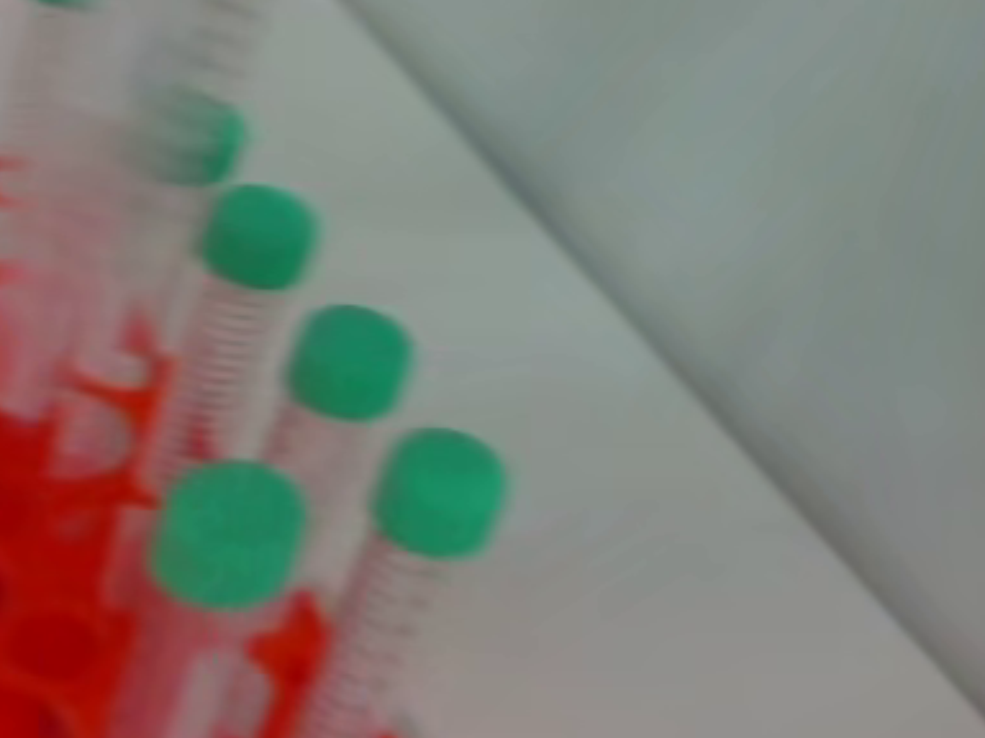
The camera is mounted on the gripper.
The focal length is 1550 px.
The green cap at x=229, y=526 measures 2.1 cm across.
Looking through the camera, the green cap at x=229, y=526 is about 23.1 cm away.
